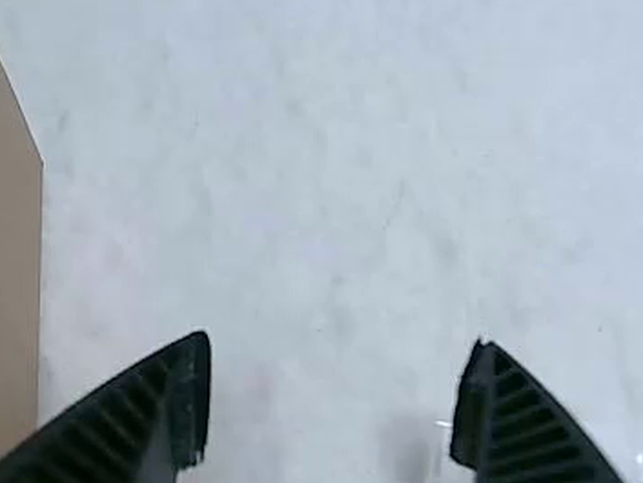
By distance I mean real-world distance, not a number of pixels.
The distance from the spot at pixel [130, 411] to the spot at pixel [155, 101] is 14.6 cm.
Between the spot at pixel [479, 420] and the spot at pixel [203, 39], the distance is 17.1 cm.
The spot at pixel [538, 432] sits 11.7 cm from the camera.
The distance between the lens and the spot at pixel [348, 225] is 22.5 cm.
